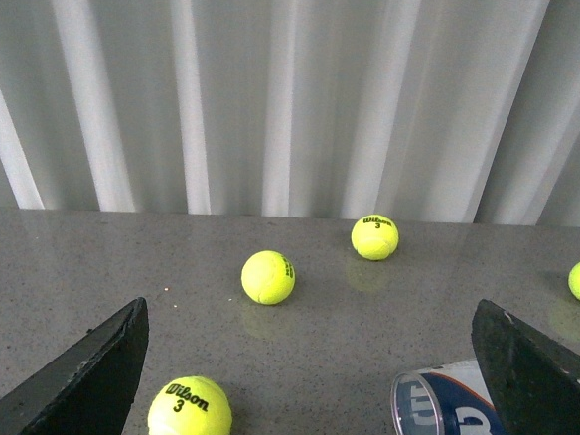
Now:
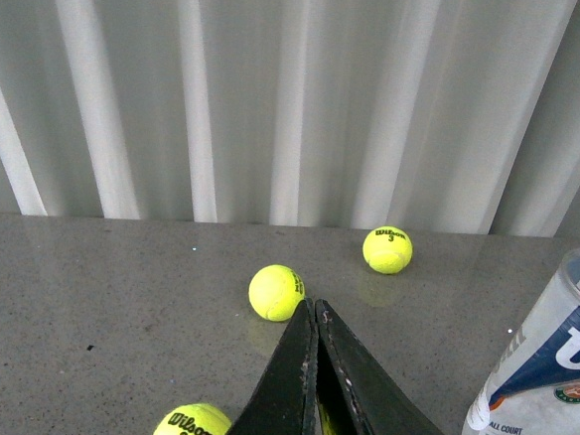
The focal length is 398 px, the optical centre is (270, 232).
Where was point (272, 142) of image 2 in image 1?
[263, 135]
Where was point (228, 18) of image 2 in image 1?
[219, 15]
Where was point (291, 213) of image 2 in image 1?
[282, 204]
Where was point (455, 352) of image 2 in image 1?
[438, 331]
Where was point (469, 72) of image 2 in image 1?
[450, 67]
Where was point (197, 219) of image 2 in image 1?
[191, 212]
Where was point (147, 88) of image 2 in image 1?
[141, 84]
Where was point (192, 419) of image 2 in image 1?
[188, 389]
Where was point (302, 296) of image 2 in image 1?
[292, 280]
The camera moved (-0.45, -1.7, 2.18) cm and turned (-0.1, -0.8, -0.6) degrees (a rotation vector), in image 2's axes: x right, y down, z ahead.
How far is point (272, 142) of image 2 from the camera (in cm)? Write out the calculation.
In image 1: (263, 135)
Lens distortion: small
With the camera's turn undone = (263, 135) rotated by (0.1, 0.8, 0.6) degrees = (270, 134)
Shift in y = 134 − 142 = -8 px, too small to triangulate
Depth by eye ≈ 62.3 cm
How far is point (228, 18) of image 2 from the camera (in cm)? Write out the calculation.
In image 1: (219, 15)
Lens distortion: small
With the camera's turn undone = (219, 15) rotated by (0.1, 0.8, 0.6) degrees = (227, 14)
Shift in y = 14 − 18 = -4 px, too small to triangulate
Depth by eye ≈ 52.1 cm
